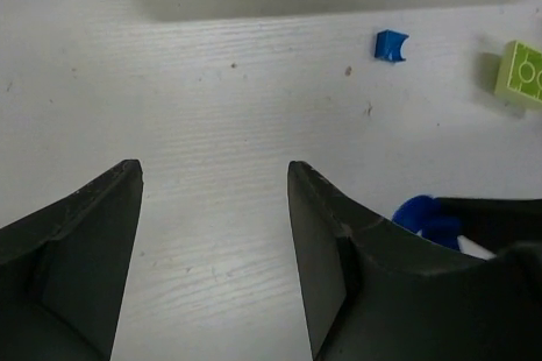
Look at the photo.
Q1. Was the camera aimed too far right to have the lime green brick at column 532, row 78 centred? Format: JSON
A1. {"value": "no"}

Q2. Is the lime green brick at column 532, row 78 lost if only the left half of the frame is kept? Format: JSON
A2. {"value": "yes"}

